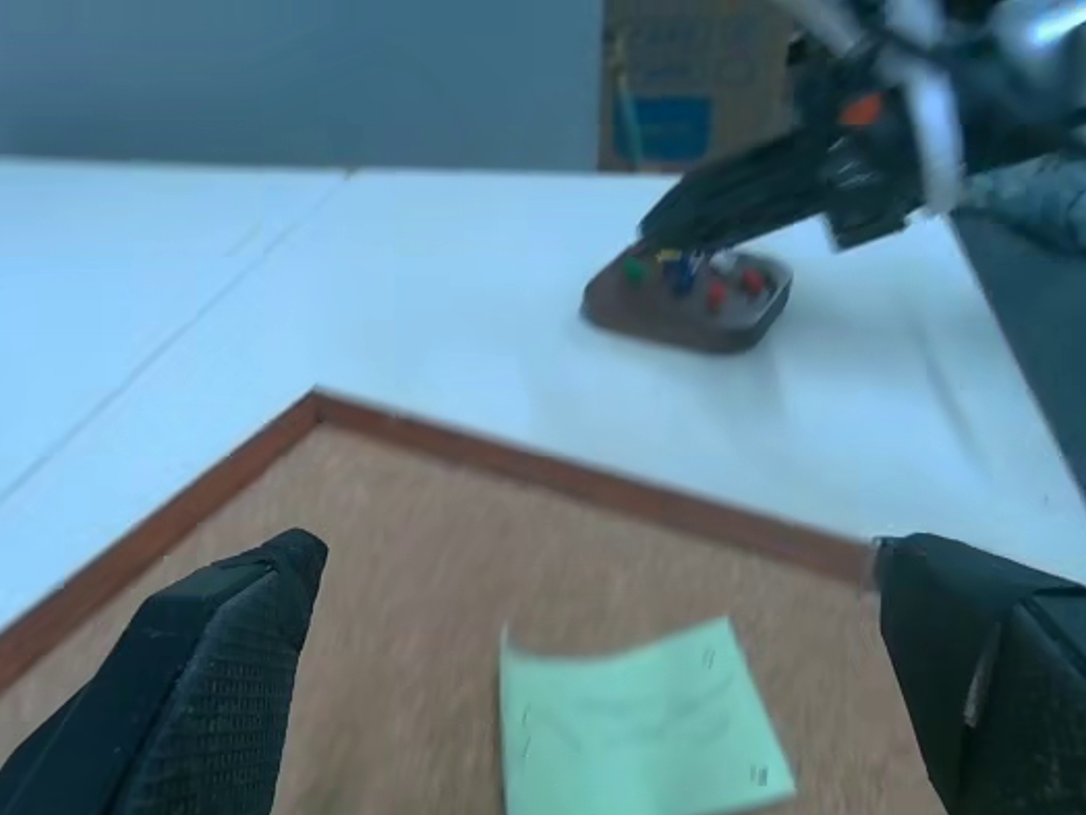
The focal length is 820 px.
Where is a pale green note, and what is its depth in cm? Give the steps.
Location: (649, 739)
Edge pixels: (504, 746), (767, 718)
Apparent span = √((767 - 504)² + (746 - 718)²) = 264 px
Actual span ≈ 6.6 cm
Distance = focal length · actual span / apparent span = 820 · 6.6 / 264 = 20.5 cm
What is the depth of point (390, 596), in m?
0.24
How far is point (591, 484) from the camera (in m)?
0.28
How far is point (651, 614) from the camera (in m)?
0.23
